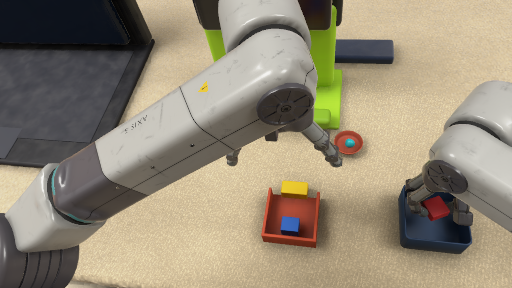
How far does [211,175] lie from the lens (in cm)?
81.3

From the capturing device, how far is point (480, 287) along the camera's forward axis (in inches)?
24.54

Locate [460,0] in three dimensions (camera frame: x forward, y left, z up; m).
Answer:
(1.015, -0.553, 0.388)

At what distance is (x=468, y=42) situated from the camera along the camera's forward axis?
928mm

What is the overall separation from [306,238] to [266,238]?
0.245 ft

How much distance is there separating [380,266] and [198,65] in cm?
66.6

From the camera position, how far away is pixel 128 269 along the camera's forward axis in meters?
0.72

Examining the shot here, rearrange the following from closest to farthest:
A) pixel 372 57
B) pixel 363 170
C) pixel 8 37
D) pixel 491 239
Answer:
pixel 491 239 < pixel 363 170 < pixel 372 57 < pixel 8 37

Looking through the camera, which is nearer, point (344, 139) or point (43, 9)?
point (344, 139)

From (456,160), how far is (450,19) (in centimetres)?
75.0

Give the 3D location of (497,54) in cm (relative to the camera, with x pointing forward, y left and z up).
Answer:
(89.4, -57.5, 21.3)

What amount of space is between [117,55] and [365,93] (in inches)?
26.57

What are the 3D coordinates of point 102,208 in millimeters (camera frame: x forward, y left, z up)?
(381, 156, -65)

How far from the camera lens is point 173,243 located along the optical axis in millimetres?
738

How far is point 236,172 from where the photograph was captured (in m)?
0.81

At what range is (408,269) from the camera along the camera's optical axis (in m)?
0.65

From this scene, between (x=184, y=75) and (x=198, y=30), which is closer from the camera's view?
(x=184, y=75)

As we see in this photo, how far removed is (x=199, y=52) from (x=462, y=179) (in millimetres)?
803

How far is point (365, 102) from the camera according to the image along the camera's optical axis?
0.87m

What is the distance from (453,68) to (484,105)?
0.54 meters

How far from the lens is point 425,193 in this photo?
1.858 feet

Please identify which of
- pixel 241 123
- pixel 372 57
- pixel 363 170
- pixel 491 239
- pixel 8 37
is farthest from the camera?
pixel 8 37

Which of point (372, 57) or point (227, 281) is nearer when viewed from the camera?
point (227, 281)
